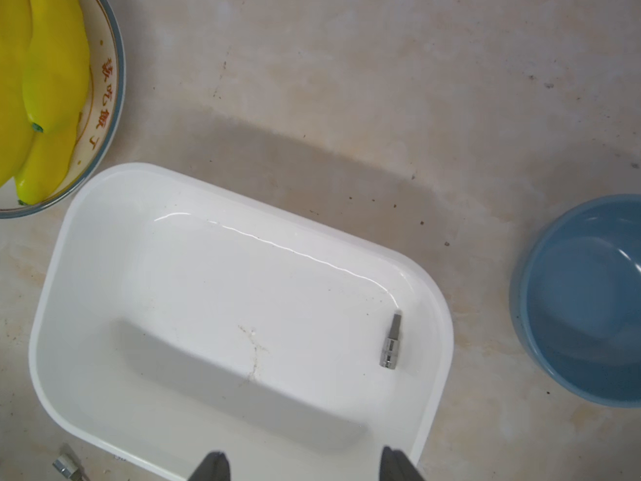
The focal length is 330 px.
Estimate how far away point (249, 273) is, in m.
0.258
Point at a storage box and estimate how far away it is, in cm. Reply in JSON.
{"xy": [72, 288], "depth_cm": 21.6}
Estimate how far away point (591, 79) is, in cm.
23.4
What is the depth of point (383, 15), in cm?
24.9
